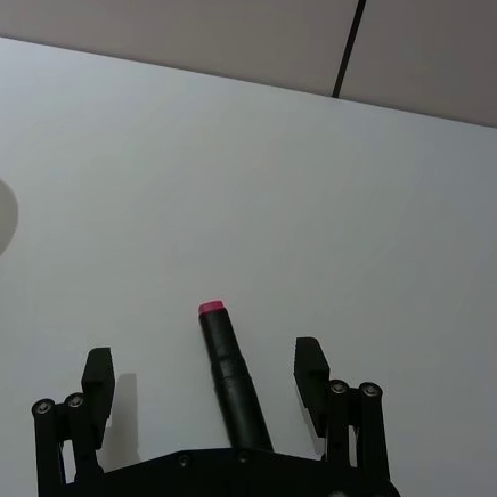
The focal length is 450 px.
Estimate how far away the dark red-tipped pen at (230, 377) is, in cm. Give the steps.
Physical size ≈ 1.5 cm
Edge pixels: (214, 383), (247, 373)
Size in the image = sqrt((247 - 214)^2 + (383 - 373)^2) = 34 px
Depth = focal length * physical size / size in the image = 450 * 1.5 / 34 = 19.9 cm
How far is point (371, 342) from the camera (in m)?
0.212
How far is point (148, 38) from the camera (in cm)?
34.0
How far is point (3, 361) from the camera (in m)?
0.206
